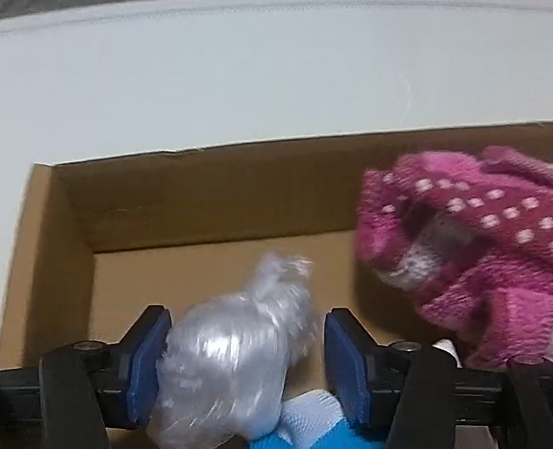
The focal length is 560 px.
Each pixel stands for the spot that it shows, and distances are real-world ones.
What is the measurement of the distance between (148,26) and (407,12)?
16.2cm

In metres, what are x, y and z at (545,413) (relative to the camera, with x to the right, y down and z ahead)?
(0.041, 0.029, 0.074)

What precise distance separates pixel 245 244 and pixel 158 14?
0.19 metres

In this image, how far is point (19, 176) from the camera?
232 millimetres

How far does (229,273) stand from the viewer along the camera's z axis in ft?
0.64

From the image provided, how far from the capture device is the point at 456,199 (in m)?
0.15

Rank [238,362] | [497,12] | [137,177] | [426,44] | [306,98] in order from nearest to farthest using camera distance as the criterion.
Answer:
[238,362], [137,177], [306,98], [426,44], [497,12]

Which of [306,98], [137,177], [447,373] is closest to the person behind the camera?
[447,373]

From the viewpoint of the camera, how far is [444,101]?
0.27 m

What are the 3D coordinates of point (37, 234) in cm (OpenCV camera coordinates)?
(-6.8, 0.3, 14.8)

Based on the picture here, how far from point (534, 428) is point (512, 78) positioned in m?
0.27

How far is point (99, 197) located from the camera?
17.9cm

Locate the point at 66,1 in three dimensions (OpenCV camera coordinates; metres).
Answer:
(-0.368, -0.392, 0.875)

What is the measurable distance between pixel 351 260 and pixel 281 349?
0.237 feet

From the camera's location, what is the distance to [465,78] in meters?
0.29

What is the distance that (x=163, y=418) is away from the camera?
12.3 centimetres

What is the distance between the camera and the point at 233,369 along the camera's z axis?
128 mm

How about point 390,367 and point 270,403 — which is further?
point 270,403

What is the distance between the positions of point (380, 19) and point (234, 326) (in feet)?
0.83

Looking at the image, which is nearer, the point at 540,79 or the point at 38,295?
the point at 38,295

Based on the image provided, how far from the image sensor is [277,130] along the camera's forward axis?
25.4 cm

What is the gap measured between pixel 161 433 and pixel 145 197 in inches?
3.33

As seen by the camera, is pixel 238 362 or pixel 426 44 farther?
pixel 426 44
